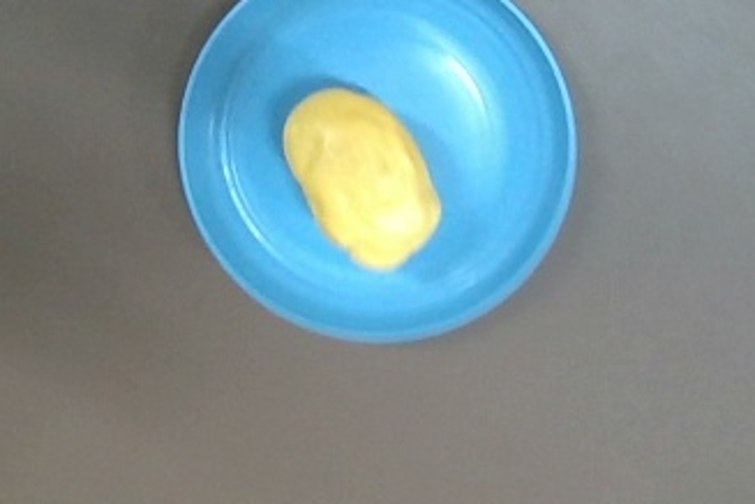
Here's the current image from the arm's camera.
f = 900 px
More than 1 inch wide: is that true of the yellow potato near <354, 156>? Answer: Yes
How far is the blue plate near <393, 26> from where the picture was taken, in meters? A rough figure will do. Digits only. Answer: 0.43
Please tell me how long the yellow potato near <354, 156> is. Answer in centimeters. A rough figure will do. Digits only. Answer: 9
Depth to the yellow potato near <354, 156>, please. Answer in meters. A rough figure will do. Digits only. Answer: 0.41
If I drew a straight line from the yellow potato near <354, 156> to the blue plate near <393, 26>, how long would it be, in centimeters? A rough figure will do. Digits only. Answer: 7
